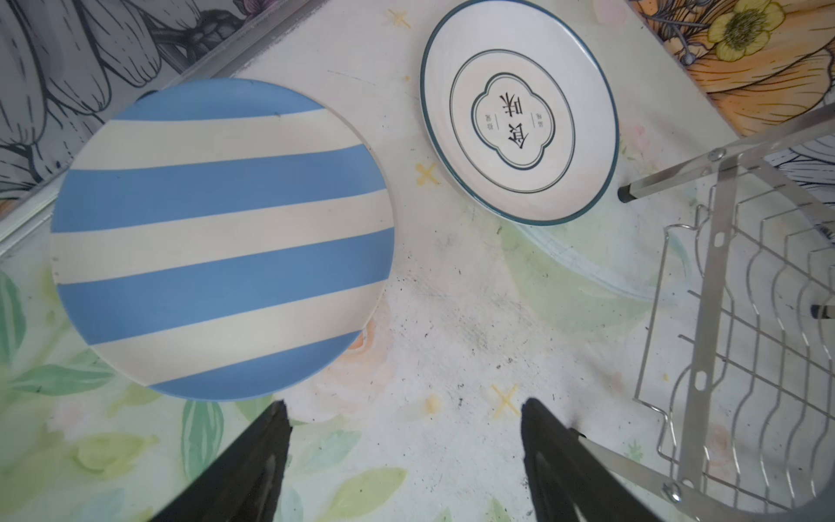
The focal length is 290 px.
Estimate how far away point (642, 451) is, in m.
0.27
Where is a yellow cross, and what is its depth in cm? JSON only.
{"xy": [506, 397], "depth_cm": 23.9}
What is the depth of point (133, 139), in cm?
18.9
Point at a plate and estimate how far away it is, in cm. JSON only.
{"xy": [224, 222], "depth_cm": 20.2}
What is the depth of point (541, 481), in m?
0.08
